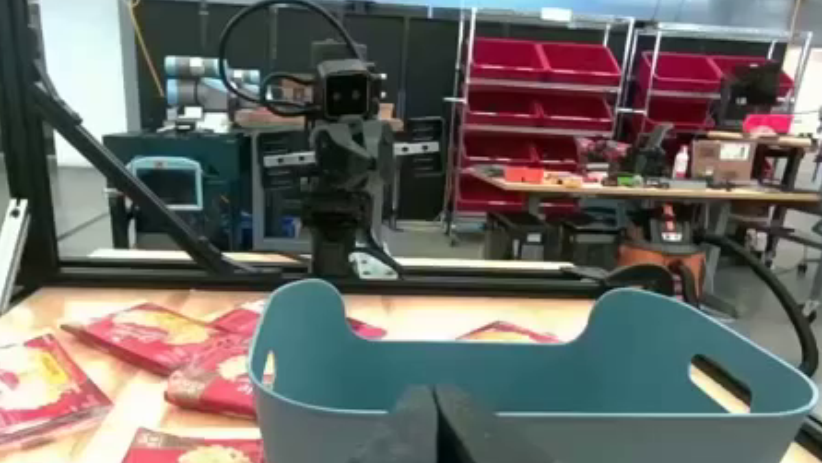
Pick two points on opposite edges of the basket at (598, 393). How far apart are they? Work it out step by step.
Physical span ≈ 22.3 cm
Edges: (257, 397), (804, 417)
Span in pixels = √((804 − 257)² + (417 − 397)²) = 547 px
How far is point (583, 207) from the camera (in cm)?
326.8
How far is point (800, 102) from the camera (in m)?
4.377
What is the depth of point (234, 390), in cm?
47.3
